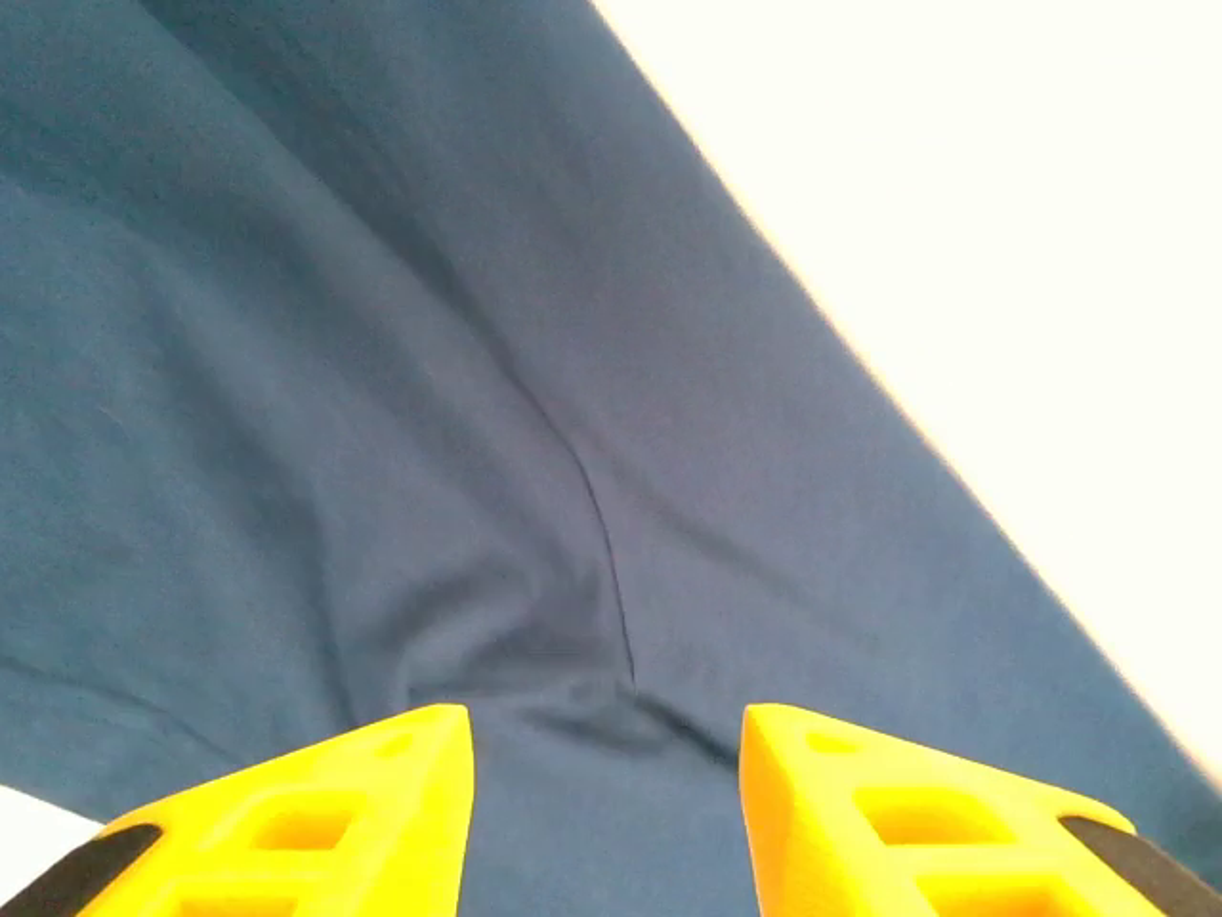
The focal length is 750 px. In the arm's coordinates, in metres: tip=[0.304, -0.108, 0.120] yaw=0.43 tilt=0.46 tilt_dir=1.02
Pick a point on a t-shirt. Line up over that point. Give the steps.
T-shirt: at (380, 381)
Spot straight below the gripper: (444, 522)
Error right in the picture ≈ -0.013 m
Error up in the picture ≈ 0.036 m
Picture right, in the arm's axes = (cos(yaw), sin(yaw)) = (cos(0.43), sin(0.43)) = (0.909, 0.417)
Picture up, in the arm's axes = (-sin(yaw), cos(yaw)) = (-0.417, 0.909)
Move = error right * picture right + error up * picture up = -0.013 * (0.909, 0.417) + 0.036 * (-0.417, 0.909) = (-0.027, 0.027) m
Goal = tip + move = (0.304, -0.108) + (-0.027, 0.027) = (0.277, -0.081) m
Distance to move = sqrt((-0.027)^2 + 0.027^2) = 0.038 m
Lined up to begin with (within 0.02 m)? 0.038 >= 0.02, so no
